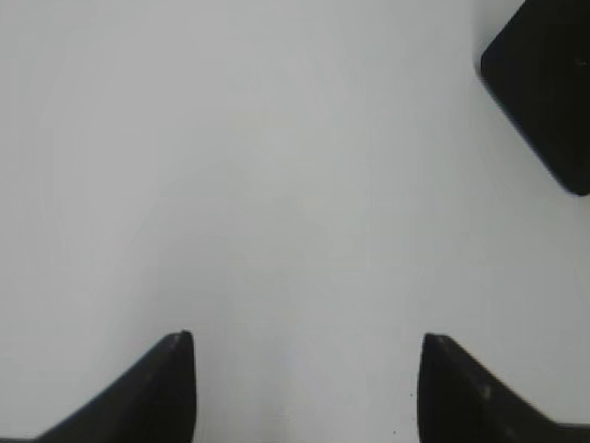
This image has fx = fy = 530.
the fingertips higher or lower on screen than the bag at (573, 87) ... lower
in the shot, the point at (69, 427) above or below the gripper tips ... below
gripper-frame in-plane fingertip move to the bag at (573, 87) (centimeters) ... 19.3 to the right, 3.1 up
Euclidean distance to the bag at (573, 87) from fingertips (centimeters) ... 35.4
